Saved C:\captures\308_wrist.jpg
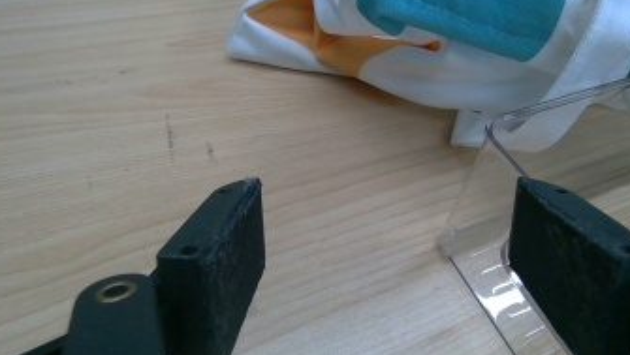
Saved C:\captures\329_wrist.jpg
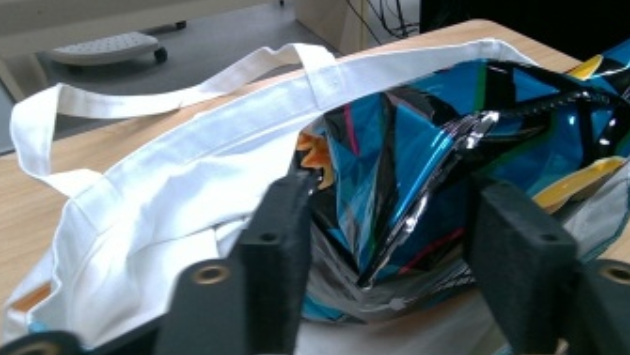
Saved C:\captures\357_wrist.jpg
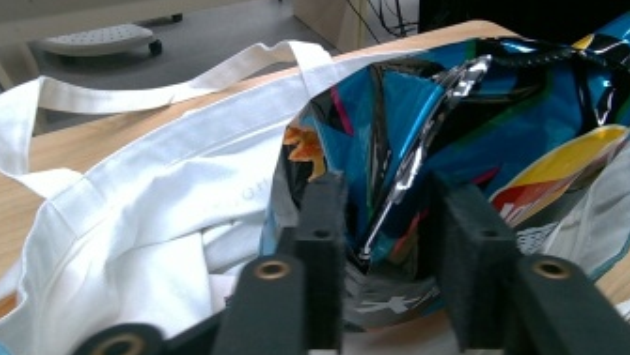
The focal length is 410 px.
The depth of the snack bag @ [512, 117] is 97 millimeters.
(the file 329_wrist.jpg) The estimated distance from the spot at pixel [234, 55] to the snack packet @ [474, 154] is 1856 millimeters.
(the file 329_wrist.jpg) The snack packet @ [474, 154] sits 84 millimeters from the camera.
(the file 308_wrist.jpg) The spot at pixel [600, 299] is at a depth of 67 millimeters.
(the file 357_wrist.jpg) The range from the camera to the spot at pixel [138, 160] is 260 millimeters.
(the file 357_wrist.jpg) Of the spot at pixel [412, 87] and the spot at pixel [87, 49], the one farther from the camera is the spot at pixel [87, 49].
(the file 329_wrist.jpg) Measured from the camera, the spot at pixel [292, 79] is 303 millimeters away.
